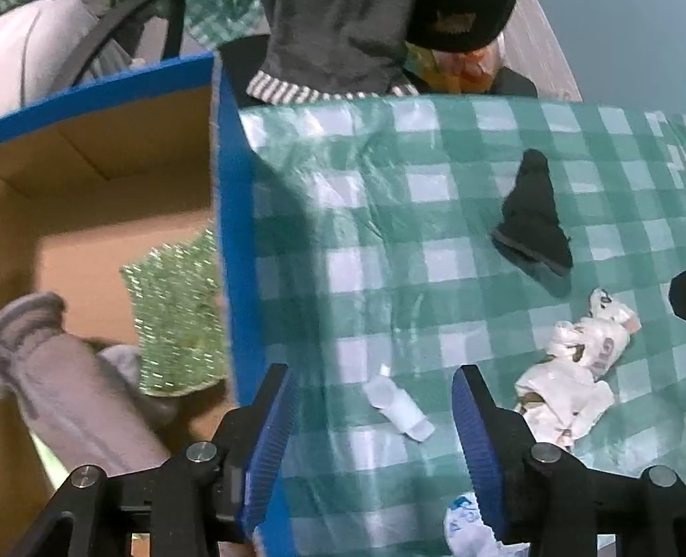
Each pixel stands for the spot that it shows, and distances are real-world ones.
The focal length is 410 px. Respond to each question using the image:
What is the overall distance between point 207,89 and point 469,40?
0.405 metres

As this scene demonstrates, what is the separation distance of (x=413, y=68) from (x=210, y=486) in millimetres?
890

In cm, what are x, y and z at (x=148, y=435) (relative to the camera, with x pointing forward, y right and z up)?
(17.3, -9.5, -7.6)

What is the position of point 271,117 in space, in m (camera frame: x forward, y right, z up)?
(0.301, -0.058, 0.125)

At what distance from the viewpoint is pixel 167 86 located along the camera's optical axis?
197 mm

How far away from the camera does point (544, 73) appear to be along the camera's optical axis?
30.08 inches

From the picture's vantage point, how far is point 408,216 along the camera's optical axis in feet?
0.932

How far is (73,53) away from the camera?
0.409 meters

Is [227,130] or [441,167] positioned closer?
[227,130]

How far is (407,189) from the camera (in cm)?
28.8

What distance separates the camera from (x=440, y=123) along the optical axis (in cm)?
30.2

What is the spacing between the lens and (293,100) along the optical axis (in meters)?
0.540

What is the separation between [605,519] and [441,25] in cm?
56.7

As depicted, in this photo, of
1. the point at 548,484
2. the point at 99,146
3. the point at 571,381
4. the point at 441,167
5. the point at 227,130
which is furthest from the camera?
the point at 441,167

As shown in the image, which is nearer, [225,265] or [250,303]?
[225,265]

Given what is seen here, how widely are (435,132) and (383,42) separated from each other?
28.7 centimetres

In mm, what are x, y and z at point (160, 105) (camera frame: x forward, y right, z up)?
(212, -111, 102)

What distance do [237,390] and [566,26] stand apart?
904 millimetres

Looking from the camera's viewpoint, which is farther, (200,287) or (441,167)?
(441,167)

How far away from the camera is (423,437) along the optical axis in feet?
0.800

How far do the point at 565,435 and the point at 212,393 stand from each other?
0.760 ft

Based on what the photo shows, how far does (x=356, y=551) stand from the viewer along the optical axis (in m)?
0.229

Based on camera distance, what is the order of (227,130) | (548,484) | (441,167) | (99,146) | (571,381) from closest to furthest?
(548,484)
(227,130)
(571,381)
(99,146)
(441,167)
